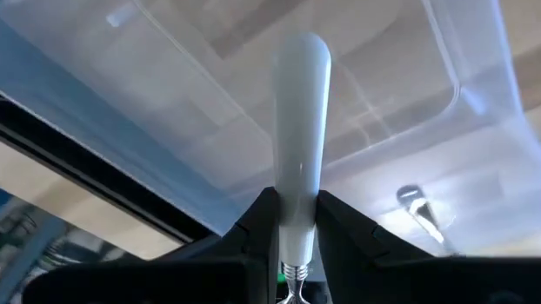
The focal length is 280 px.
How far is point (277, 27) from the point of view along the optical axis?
143 millimetres

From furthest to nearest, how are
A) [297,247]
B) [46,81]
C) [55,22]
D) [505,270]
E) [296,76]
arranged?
[46,81], [55,22], [297,247], [296,76], [505,270]

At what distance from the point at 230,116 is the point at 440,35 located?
0.126m

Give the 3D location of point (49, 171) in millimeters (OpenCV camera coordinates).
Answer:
(-183, 16, 235)

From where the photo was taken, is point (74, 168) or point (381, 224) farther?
point (381, 224)

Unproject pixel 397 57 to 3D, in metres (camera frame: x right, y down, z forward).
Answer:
(0.067, -0.050, 0.149)

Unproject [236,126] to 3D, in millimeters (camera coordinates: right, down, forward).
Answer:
(-23, -17, 190)

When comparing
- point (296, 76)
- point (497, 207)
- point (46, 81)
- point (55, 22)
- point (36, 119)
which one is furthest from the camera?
point (497, 207)

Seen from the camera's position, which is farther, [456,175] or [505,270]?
[456,175]

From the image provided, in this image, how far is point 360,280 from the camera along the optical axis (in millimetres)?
64

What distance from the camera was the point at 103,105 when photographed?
7.38 inches

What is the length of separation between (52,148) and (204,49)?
16.0 cm

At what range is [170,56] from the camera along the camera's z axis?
0.159 metres

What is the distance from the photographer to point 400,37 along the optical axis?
0.142 m

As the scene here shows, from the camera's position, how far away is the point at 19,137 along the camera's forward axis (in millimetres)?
213

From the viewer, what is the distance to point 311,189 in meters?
0.093

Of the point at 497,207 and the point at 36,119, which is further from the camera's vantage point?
the point at 497,207

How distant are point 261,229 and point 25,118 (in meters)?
0.220

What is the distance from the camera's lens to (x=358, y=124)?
18.1 cm

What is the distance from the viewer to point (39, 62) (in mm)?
169

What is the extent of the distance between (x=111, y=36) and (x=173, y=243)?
0.724 feet

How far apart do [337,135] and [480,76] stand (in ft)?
0.282

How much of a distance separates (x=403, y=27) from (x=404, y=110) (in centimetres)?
5.2
